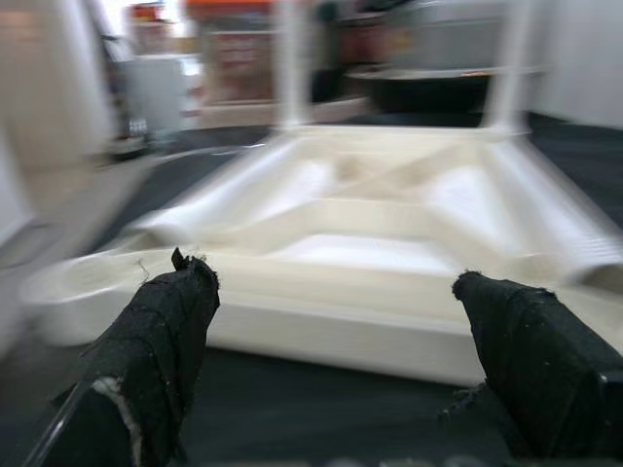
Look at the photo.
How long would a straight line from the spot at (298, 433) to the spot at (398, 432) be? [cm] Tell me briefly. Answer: 4.3 centimetres or so.
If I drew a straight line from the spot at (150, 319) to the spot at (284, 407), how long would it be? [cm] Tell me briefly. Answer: It's about 13.1 centimetres.
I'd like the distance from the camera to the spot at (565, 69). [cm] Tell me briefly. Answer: It's about 76.8 centimetres away.
